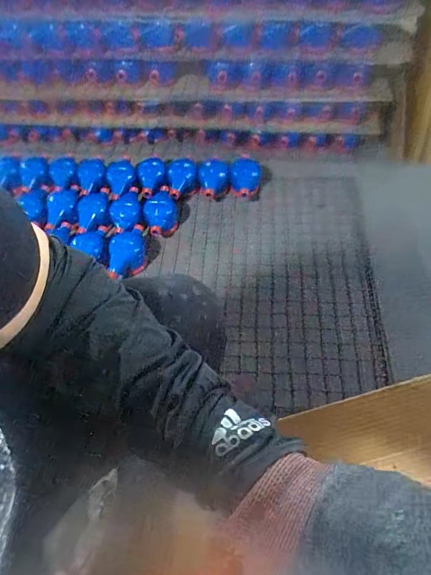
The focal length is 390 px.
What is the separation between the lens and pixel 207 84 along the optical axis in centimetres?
103.7

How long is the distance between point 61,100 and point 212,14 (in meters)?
0.571

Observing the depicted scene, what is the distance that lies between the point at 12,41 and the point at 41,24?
0.108m

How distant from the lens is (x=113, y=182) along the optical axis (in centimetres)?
111.3

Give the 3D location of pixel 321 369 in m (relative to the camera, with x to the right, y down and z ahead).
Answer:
(0.214, 0.165, 0.782)

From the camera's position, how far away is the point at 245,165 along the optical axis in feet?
3.562

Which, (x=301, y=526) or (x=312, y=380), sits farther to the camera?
(x=312, y=380)

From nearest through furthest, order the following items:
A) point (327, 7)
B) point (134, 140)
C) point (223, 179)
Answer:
point (327, 7), point (223, 179), point (134, 140)

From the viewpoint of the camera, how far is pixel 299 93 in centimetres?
102.2

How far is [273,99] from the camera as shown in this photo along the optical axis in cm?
104.2

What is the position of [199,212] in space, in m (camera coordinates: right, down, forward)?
(-0.042, -0.204, 1.064)

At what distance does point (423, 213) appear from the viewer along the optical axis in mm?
1003

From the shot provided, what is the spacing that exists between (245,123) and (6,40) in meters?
0.670

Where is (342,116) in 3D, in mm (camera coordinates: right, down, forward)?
(349, -469, 1068)

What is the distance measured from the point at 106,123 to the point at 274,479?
1221mm

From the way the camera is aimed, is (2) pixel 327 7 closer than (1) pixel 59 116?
Yes

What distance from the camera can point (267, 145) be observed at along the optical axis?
46.23 inches

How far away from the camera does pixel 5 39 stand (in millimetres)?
1024

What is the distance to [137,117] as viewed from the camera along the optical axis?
3.808 ft

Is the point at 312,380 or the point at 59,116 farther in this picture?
the point at 59,116

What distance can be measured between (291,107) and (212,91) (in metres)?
0.219

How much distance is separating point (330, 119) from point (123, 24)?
0.586 meters

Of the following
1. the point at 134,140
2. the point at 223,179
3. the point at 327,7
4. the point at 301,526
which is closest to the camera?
the point at 301,526
